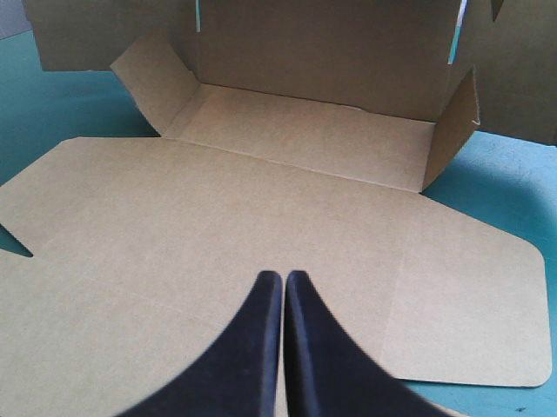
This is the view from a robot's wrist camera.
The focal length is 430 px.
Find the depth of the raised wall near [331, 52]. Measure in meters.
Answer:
0.436
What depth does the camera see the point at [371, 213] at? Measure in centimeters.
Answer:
36.9
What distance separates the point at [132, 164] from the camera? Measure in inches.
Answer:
17.0
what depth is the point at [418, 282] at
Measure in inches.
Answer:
12.4
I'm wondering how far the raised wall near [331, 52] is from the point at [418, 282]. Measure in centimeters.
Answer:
24.4
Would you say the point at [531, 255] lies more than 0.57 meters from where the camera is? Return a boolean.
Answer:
false
